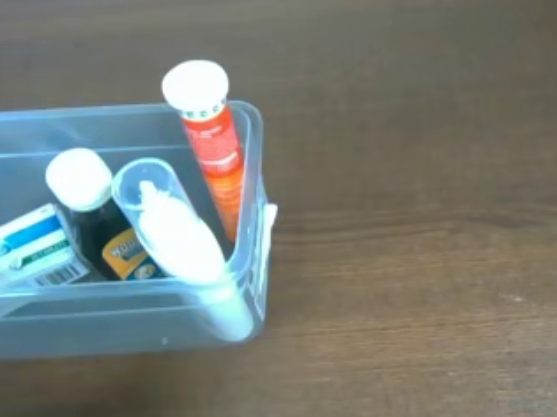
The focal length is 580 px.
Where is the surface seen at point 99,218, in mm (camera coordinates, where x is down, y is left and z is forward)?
(6, 102, 359)

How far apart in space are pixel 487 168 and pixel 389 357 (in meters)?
0.177

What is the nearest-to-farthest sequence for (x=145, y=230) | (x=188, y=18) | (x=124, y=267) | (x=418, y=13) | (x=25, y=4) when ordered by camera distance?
(x=145, y=230), (x=124, y=267), (x=418, y=13), (x=188, y=18), (x=25, y=4)

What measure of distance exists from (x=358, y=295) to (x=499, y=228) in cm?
11.8

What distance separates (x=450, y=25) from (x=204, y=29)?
24.2 centimetres

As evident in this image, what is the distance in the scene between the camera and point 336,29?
22.51 inches

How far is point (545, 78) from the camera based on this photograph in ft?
1.607

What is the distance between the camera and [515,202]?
0.416 meters

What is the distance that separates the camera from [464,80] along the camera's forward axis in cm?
50.3

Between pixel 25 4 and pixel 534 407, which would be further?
pixel 25 4

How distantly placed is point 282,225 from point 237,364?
0.366 ft

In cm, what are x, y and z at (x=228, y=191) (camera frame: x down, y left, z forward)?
(-1.0, 3.0, 38.1)

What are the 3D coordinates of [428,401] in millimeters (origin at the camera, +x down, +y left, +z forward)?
(120, -93, 340)

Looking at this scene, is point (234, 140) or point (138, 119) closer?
point (234, 140)

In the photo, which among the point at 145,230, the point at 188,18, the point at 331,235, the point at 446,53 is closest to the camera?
the point at 145,230

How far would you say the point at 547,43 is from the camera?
51.7 centimetres

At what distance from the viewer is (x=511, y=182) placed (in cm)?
42.7

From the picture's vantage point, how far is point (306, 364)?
1.213ft

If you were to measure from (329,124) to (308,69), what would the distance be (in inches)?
2.94

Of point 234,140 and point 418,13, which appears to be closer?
point 234,140

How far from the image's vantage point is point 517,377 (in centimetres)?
33.8

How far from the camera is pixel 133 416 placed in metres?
0.372

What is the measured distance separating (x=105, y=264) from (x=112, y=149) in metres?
0.080
